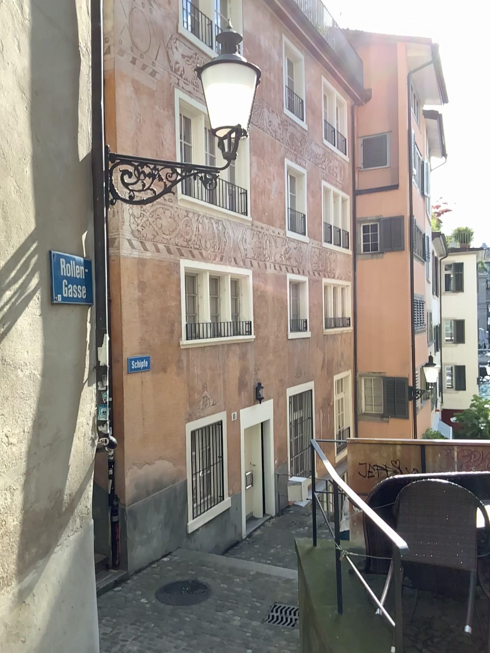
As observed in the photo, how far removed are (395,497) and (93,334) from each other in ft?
7.17

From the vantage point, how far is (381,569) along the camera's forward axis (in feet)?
13.4

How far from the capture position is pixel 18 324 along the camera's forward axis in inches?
115

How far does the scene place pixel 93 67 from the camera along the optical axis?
369cm

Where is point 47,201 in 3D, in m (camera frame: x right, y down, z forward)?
(-1.12, -0.72, 3.25)

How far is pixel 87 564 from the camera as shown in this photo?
377cm

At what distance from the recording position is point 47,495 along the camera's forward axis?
3275 millimetres

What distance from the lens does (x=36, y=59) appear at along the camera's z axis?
3.15 meters

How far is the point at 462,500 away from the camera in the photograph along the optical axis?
3.22 metres

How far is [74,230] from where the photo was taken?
3.59 m

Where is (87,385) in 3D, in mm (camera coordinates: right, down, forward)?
(-1035, 388, 3747)

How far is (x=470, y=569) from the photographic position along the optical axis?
10.0 feet

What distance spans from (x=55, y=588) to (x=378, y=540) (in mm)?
2256

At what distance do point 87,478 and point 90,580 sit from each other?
0.70 m

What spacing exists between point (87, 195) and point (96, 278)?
0.55 metres

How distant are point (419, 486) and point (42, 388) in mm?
2254

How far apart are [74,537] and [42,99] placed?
2656mm

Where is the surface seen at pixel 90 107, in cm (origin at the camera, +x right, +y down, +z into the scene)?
(-100, -142, 370)
